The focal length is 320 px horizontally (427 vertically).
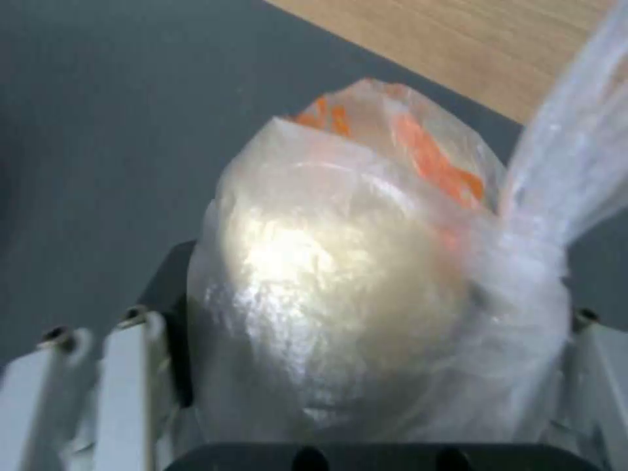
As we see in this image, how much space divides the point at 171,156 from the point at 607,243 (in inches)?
7.90

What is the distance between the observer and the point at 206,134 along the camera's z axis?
15.2 cm

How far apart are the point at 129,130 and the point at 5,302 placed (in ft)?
0.230

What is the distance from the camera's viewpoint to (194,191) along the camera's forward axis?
0.140 metres

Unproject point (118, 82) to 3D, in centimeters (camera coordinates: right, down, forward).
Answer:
(-10.1, -5.9, 16.0)

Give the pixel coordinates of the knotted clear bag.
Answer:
[366, 275]

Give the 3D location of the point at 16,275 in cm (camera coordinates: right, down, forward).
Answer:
(-11.7, 1.0, 12.2)

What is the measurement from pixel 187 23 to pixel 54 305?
0.419 feet

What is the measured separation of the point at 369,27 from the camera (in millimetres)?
191

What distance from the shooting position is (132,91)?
159 mm

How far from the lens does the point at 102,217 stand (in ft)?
0.435

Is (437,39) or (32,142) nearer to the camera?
(32,142)

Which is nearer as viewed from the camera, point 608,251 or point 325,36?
point 608,251

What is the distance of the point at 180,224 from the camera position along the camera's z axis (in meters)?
0.134

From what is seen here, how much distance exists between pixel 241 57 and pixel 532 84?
0.164 m

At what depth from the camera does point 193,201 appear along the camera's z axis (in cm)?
13.9

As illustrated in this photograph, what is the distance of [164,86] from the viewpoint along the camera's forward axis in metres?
0.161

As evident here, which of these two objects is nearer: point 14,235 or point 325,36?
point 14,235
